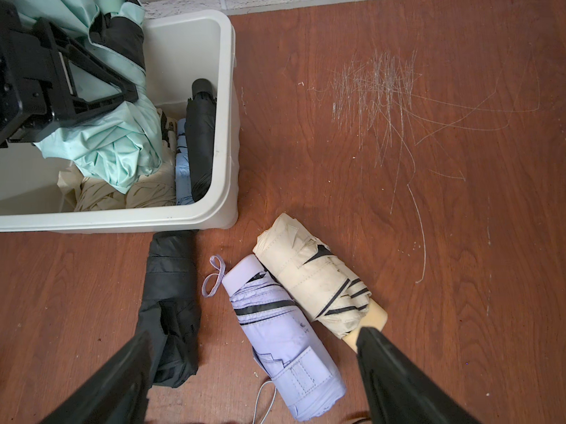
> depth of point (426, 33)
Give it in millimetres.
Estimated at 396 mm.
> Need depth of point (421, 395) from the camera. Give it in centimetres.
Roughly 6.7 cm.
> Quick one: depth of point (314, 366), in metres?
Approximately 0.235 m.
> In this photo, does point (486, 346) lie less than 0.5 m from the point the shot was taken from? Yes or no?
yes
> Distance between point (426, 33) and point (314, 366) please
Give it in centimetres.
Close to 47.4 cm.
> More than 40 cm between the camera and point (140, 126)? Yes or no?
no
